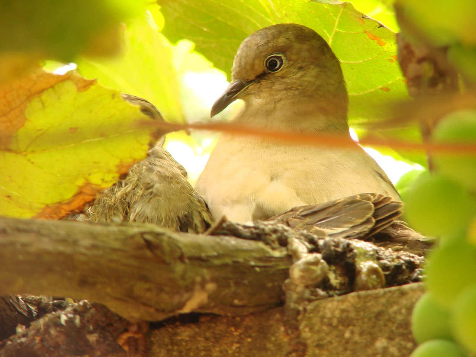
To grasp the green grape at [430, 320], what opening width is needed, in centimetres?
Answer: about 1.3 centimetres
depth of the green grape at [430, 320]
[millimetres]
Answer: about 226 millimetres
